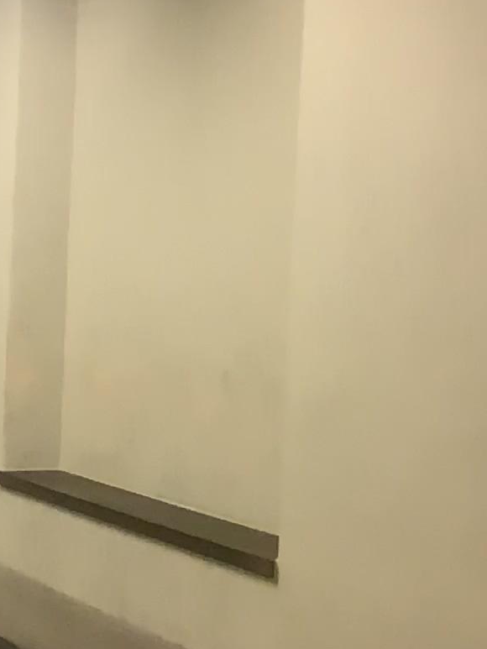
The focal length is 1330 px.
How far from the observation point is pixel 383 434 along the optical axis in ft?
12.6

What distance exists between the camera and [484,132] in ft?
11.6

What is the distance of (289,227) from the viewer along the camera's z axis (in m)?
4.30

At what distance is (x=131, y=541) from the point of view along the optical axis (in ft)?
15.9

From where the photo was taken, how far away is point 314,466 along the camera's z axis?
4052 millimetres

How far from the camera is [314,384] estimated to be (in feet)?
13.3

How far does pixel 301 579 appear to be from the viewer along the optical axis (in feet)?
13.5

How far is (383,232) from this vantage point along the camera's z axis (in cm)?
385
